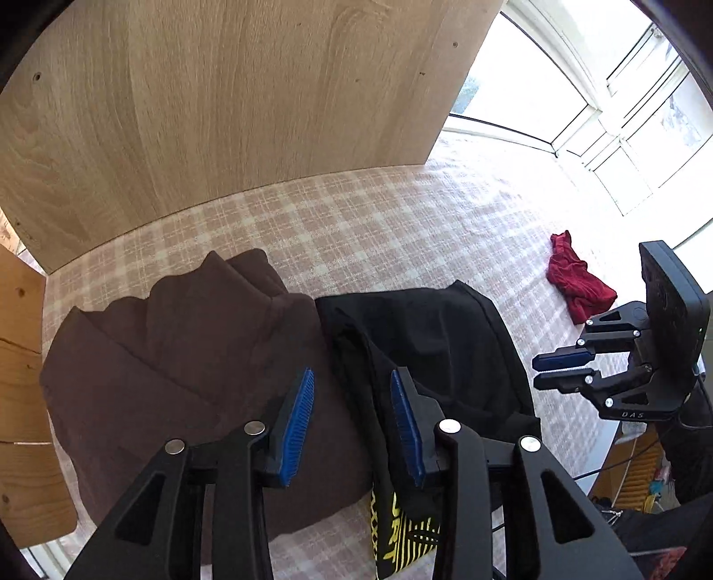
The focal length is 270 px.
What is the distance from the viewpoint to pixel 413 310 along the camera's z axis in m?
0.235

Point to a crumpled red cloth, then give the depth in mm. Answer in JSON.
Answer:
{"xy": [575, 281], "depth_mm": 358}

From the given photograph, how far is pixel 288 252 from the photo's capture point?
233mm

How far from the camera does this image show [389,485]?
15.9 cm

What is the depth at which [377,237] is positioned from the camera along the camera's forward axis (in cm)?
26.9

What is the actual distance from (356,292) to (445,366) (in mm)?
101

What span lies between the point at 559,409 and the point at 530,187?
45.1 centimetres

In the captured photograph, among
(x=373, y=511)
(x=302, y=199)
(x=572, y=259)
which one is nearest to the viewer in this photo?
(x=373, y=511)

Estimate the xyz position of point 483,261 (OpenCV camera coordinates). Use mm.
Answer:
(161, -54, 310)

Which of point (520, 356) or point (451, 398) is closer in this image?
point (451, 398)

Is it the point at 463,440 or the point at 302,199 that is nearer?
the point at 463,440

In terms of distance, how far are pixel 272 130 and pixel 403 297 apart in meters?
0.214

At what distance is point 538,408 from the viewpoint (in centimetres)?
26.1

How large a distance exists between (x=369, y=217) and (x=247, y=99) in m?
0.174

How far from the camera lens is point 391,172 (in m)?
0.318

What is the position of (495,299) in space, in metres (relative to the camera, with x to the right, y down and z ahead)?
(0.168, -0.007, 0.294)

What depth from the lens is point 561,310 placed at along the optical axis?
34.2 cm

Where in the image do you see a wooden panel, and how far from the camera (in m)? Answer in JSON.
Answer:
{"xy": [223, 98], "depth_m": 0.173}

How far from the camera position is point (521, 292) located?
0.318 m

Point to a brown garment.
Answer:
(178, 357)
